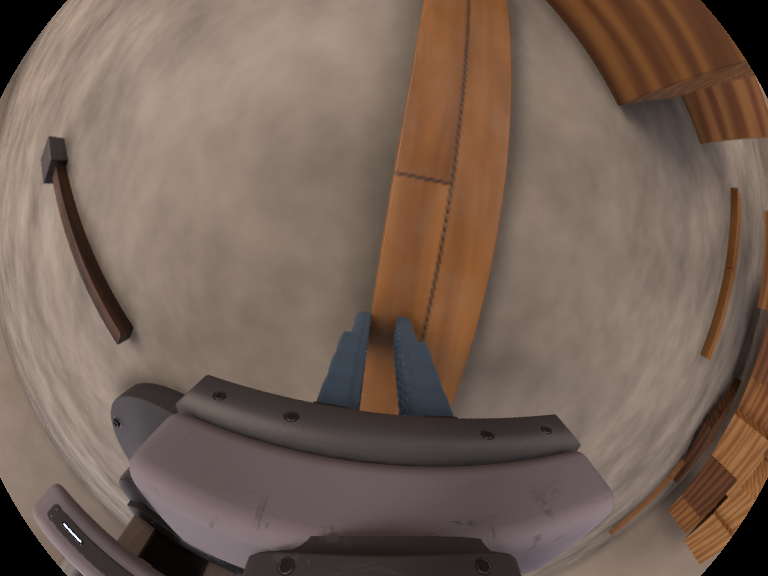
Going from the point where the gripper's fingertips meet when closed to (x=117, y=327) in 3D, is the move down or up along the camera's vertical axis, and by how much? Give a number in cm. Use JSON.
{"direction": "down", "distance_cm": 2.3}

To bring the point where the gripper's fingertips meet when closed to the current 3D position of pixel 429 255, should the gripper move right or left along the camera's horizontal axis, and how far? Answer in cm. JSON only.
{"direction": "right", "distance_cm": 3.6}

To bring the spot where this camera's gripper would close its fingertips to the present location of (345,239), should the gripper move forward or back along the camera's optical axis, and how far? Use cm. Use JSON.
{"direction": "forward", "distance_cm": 2.3}

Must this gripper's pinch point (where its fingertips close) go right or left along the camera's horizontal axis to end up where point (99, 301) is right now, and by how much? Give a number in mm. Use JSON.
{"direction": "left", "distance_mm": 414}

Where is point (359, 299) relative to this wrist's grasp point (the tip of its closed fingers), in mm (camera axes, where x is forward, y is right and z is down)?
(36, -22, -22)

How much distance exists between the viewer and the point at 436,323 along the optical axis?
0.205 m

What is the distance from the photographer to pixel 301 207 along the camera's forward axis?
222 mm

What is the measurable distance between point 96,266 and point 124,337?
5.12 inches

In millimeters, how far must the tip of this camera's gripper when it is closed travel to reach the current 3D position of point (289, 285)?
102

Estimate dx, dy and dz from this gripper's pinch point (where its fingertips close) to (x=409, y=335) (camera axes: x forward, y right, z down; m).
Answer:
(-0.040, 0.018, -0.001)

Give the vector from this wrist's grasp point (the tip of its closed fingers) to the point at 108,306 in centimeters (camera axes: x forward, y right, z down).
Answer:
(1.4, -39.9, -0.6)

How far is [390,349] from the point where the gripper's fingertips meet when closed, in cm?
2.0

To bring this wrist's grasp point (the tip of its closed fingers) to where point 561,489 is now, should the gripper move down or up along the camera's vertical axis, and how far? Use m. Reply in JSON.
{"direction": "down", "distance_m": 0.019}

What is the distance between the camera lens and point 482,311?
24.5 cm

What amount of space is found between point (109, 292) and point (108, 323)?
4.9 centimetres

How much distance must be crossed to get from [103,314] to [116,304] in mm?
28

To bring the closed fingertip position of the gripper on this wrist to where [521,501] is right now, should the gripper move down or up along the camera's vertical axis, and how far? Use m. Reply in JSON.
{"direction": "down", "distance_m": 0.017}

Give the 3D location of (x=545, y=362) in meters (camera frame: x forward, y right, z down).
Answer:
(0.261, 0.195, 0.090)

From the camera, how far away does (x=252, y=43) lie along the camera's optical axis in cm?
17.4

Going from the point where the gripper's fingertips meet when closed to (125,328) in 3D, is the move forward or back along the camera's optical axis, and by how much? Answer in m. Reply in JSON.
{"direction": "forward", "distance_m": 0.028}
